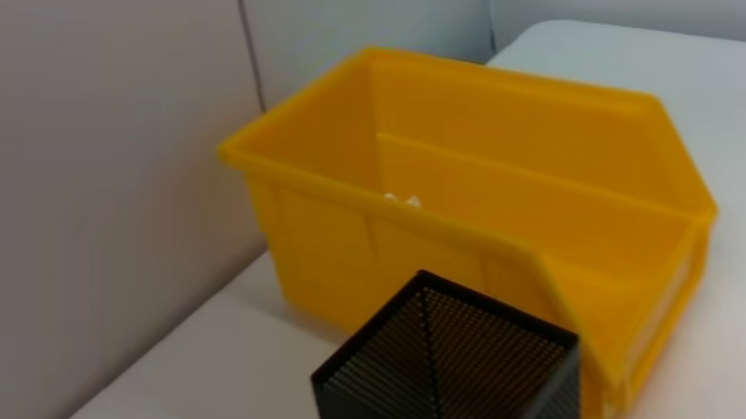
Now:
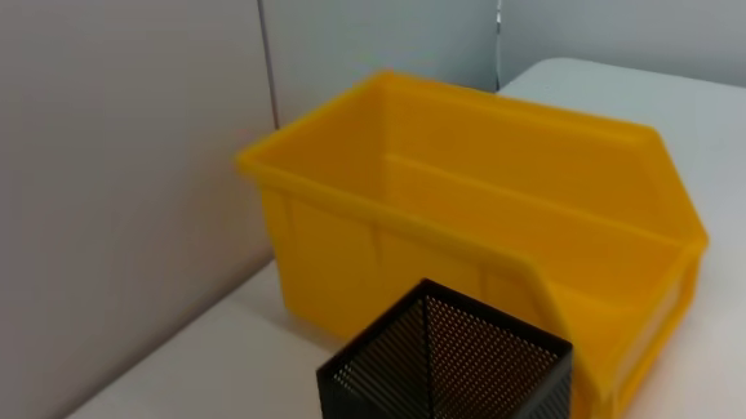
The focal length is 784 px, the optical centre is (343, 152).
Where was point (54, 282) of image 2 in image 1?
[38, 289]
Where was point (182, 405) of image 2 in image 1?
[180, 406]
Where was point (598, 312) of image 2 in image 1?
[605, 287]
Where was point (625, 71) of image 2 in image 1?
[623, 31]
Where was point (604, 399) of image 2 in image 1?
[615, 386]
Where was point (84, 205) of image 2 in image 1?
[64, 207]
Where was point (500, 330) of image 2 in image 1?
[503, 322]
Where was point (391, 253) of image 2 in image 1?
[387, 241]
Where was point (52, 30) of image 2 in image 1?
[14, 25]
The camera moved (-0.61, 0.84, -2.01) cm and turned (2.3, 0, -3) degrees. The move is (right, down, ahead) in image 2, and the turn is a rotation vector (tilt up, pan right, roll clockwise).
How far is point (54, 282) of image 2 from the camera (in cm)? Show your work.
Match in image 1: (38, 289)
Lens distortion: small
With the camera's turn undone = (38, 289) rotated by (-2.3, 0, 3) degrees = (28, 305)
Parallax in x = 28 - 54 = -26 px
Pixels from centre = 28 - 343 = -315 px
Depth = (focal length * move right - pixels from centre * move ahead) / parallax = (784 * (-0.61) - (-315) * (-2.01)) / (-26) = (-478.24 - 633.15) / (-26) = -1111.39 / (-26) = 42.7 cm
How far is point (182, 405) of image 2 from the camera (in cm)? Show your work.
Match in image 1: (180, 406)
Lens distortion: small
With the camera's turn undone = (180, 406) rotated by (-2.3, 0, 3) degrees = (164, 432)
Parallax in y = 432 - 405 = 27 px
Pixels from centre = 432 - 152 = 280 px
Depth = (focal length * move down - pixels from centre * move ahead) / parallax = (784 * 0.84 - 280 * (-2.01)) / 27 = (658.56 - (-562.8)) / 27 = 1221.36 / 27 = 45.2 cm
